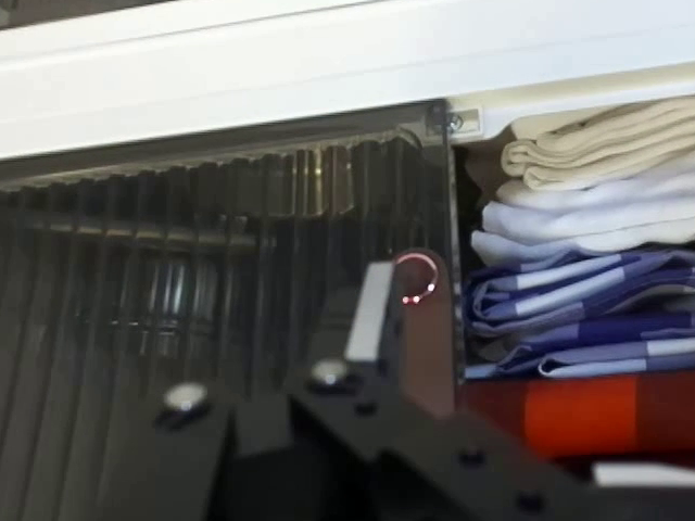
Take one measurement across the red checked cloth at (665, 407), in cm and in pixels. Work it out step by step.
Real size ≈ 3.0 cm
Edges: (664, 372), (667, 452)
Size in pixels = √((667 − 664)² + (452 − 372)²) = 80 px
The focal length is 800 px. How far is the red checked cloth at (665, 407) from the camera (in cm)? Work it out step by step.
Depth = focal length × real size ÷ size in pixels = 800 × 3.0 ÷ 80 = 30.0 cm
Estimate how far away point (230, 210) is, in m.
0.28
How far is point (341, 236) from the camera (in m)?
0.26
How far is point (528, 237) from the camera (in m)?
0.34
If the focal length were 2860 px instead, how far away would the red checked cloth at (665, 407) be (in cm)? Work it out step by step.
Depth = focal length × real size ÷ size in pixels = 2860 × 3.0 ÷ 80 = 107.2 cm
